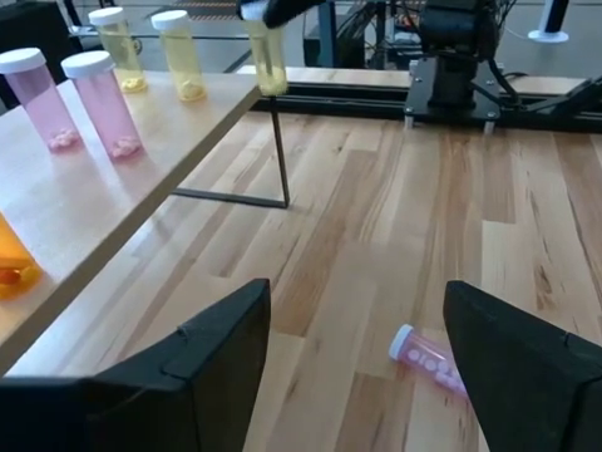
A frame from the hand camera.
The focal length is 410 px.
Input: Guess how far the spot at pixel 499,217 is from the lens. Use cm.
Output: 39.8 centimeters.
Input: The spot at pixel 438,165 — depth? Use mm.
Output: 483 millimeters.
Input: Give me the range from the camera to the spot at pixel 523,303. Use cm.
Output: 32.0 centimeters.
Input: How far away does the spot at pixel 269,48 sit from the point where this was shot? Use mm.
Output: 311 millimeters.
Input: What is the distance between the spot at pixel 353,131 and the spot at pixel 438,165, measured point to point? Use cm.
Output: 14.0 centimeters.
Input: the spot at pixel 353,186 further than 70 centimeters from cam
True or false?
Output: False.
